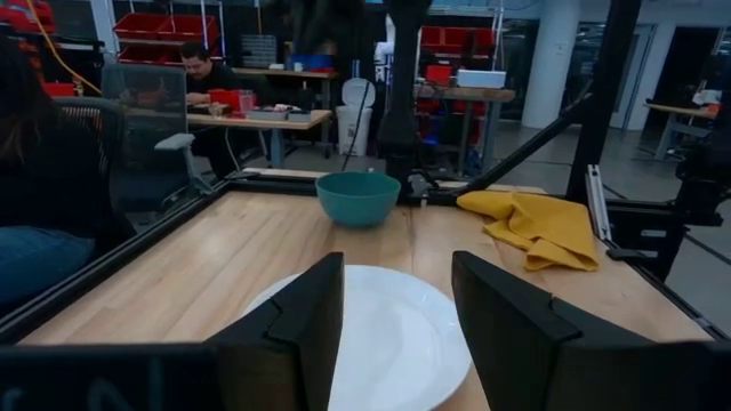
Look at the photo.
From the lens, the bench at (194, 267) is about 0.50 m away.
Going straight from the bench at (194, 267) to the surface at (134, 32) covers 4.15 m.
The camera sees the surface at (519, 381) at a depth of 0.07 m.
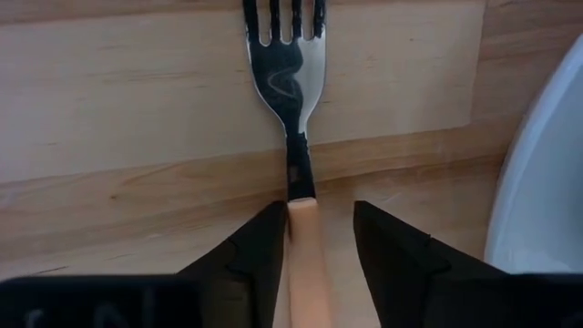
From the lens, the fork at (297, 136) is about 0.10 m away.
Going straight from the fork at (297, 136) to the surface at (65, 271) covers 0.09 m.
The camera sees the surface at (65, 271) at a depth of 0.10 m.
